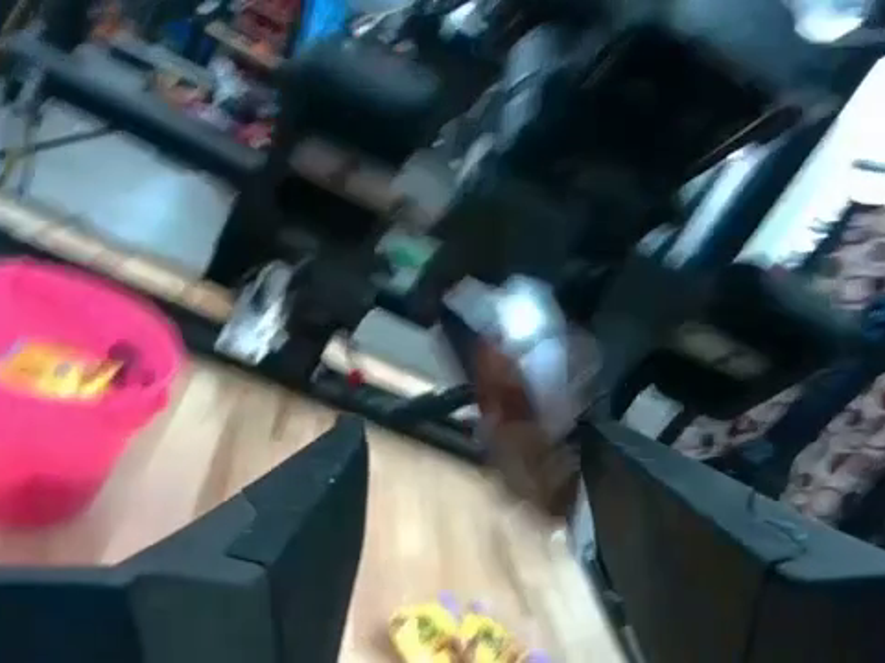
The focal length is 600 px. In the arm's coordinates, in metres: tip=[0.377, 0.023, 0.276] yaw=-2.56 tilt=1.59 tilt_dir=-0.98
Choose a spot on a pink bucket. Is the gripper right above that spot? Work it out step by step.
Pink bucket: at (23, 395)
Spot straight below the gripper: (479, 441)
Offset right in the image ≈ -0.158 m
Offset up in the image ≈ 0.182 m
Image right, in the arm's axes = (cos(yaw), sin(yaw)) = (cos(-2.56), sin(-2.56)) = (-0.836, -0.549)
Image up, in the arm's axes = (-sin(yaw), cos(yaw)) = (0.549, -0.836)
Move = offset right · image right + offset up · image up = -0.158 · (-0.836, -0.549) + 0.182 · (0.549, -0.836) = (0.232, -0.065) m
Goal = tip + move = (0.377, 0.023) + (0.232, -0.065) = (0.609, -0.042) m
Length of the move = √(0.232² + (-0.065)²) = 0.241 m
Lined up (within 0.02 m)? 0.241 ≥ 0.02, so no
